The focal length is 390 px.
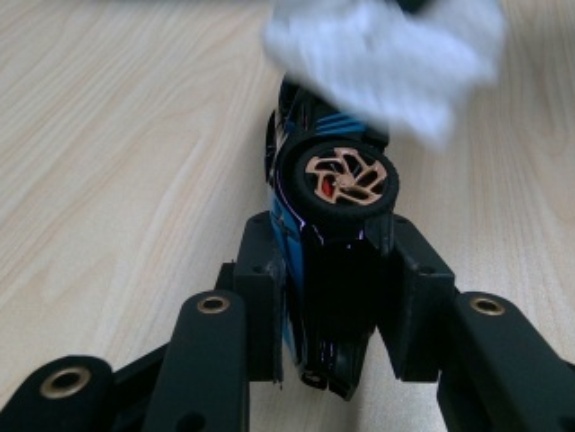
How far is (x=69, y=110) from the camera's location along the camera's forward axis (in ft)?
0.673

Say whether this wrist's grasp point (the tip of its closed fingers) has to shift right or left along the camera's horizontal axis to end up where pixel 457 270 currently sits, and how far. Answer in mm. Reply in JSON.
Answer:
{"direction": "right", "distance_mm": 50}

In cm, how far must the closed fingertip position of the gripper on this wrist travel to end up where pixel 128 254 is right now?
8.0

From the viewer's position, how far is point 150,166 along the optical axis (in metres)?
0.177

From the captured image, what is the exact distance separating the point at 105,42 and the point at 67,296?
17.9 cm

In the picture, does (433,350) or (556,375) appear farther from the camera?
(433,350)

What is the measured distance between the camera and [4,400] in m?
0.119

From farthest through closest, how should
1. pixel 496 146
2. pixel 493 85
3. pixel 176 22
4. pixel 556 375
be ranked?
pixel 176 22
pixel 493 85
pixel 496 146
pixel 556 375

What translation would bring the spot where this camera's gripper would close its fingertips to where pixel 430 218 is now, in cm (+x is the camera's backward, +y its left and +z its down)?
(-3.9, -4.5, -0.6)

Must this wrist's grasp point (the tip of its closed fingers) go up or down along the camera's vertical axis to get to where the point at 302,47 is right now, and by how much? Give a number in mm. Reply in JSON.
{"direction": "up", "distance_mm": 44}

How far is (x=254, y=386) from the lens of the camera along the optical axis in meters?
0.109

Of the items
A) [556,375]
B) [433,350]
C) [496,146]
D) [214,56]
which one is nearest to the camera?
[556,375]

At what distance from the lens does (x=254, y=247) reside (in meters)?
0.082

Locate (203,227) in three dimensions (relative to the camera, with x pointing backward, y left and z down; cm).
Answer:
(-15.5, 3.3, 0.5)

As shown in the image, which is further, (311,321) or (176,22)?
(176,22)

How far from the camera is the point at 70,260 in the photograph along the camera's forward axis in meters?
0.148

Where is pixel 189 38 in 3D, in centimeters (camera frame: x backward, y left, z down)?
(-24.4, 6.1, -11.1)

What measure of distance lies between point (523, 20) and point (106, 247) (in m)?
0.270

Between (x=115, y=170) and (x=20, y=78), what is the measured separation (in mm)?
109

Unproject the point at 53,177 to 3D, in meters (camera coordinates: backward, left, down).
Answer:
(-0.176, 0.106, -0.017)

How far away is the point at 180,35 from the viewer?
0.811 ft

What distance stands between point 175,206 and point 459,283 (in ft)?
0.371

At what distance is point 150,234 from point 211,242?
25mm

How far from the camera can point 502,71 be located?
0.209 m

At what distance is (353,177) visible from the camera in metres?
0.068

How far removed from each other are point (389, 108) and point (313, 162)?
0.075 feet
